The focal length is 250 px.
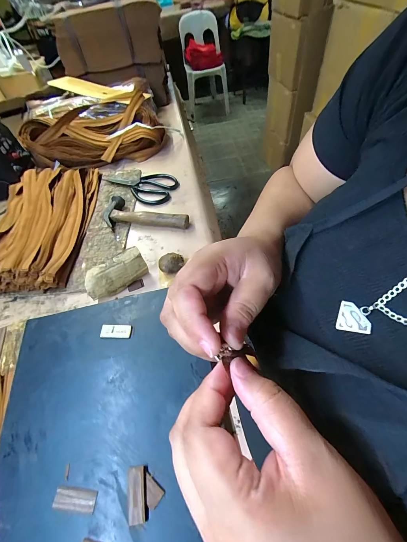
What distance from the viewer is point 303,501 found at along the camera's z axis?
0.352ft

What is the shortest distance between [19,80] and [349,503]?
1.308 meters

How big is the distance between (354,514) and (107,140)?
86.2 cm

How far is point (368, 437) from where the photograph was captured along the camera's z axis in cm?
14.0

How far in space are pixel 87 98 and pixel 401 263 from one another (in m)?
0.894

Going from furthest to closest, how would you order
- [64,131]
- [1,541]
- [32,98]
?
[32,98] → [64,131] → [1,541]

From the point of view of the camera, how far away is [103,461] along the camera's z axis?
0.303 m

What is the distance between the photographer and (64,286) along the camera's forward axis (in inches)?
18.91

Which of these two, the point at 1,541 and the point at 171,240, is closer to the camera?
the point at 1,541

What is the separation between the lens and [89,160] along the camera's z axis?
0.710m

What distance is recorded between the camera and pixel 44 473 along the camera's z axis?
0.297 metres

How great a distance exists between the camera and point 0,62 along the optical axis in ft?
2.871

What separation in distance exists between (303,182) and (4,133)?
29.96 inches

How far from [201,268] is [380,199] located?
0.426 ft

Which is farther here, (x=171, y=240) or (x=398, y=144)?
(x=171, y=240)

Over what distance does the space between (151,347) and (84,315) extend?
133mm

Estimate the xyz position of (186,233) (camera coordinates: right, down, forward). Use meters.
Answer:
(-0.037, -0.080, 0.541)

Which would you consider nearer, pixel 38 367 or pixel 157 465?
pixel 157 465

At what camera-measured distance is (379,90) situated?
0.189 metres

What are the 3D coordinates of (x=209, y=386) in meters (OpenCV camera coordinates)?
(0.003, 0.067, 0.145)

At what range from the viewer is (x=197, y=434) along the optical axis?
0.412ft

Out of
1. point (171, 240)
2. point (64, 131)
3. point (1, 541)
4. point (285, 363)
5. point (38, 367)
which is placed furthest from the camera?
point (64, 131)

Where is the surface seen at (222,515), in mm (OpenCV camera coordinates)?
(8, 105, 107)
